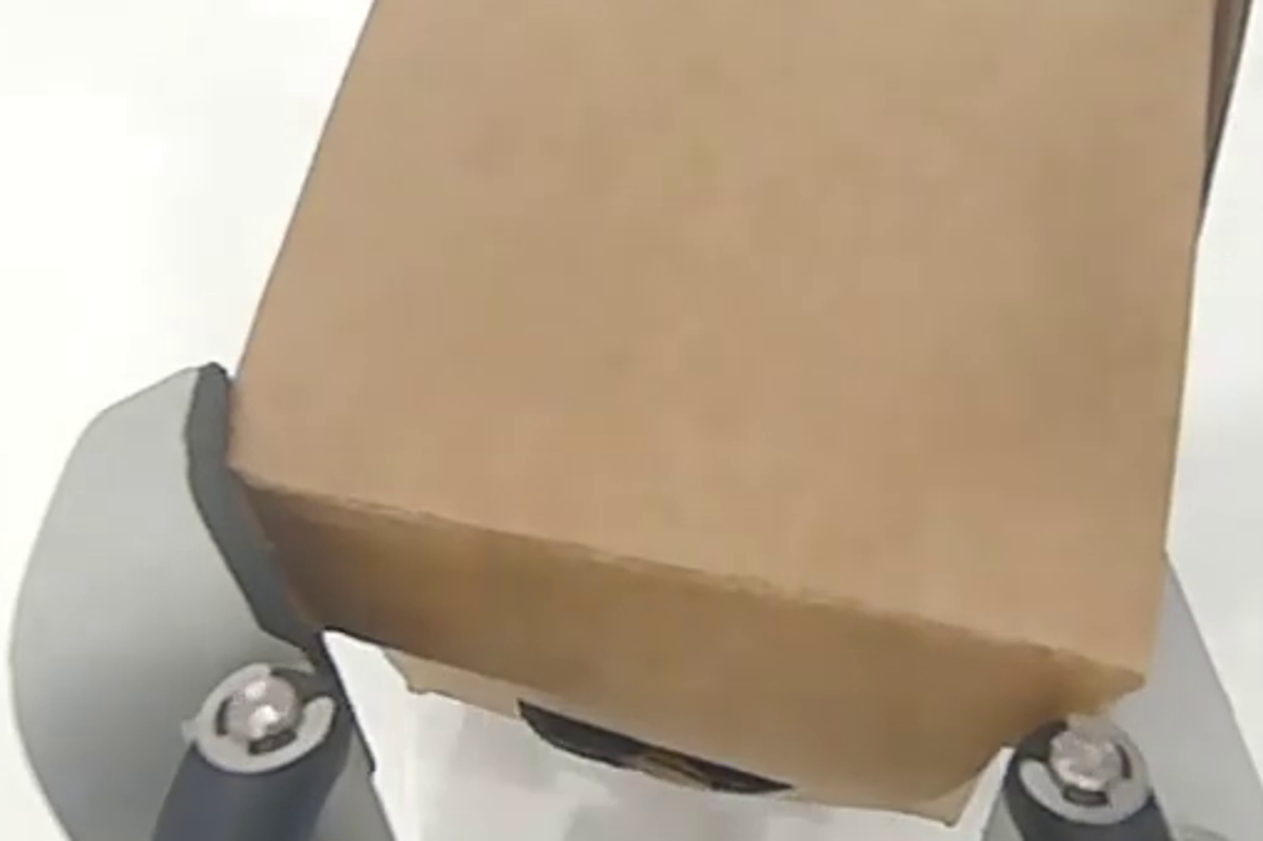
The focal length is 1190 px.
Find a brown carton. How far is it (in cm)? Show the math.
Position in the image: (713, 368)
Opposite edges: (284, 243), (1180, 375)
Span in the image = √((1180 − 284)² + (375 − 243)²) = 906 px
Real span ≈ 8.0 cm
Depth = focal length × real span ÷ span in the image = 1190 × 8.0 ÷ 906 = 10.5 cm
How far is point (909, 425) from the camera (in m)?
0.097
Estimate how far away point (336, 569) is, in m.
0.109
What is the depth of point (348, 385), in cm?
10.3
